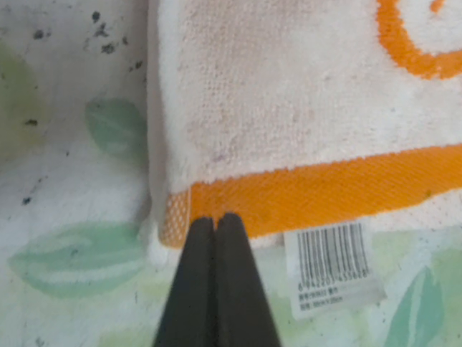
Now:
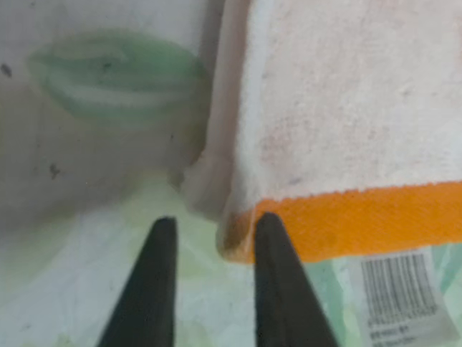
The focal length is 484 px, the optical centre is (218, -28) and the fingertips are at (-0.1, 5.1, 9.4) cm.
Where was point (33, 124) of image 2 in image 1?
[18, 309]
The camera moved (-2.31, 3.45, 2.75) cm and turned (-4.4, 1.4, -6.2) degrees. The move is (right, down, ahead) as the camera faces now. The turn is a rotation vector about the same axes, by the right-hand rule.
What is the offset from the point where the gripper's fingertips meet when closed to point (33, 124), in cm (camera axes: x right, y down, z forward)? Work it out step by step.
In image 1: (18, 309)
Lens distortion: small, but non-square pixels can throw off triangulation
Estimated depth ~ 9.6 cm
Right of the camera ~ -3.7 cm
Down from the camera ~ 2.8 cm
From the fingertips = (right, down, depth) - fingertips = (-3.7, 2.8, 9.6) - (-0.1, 5.1, 9.4) = (-3.6, -2.3, 0.2) cm
Between the fingers? no
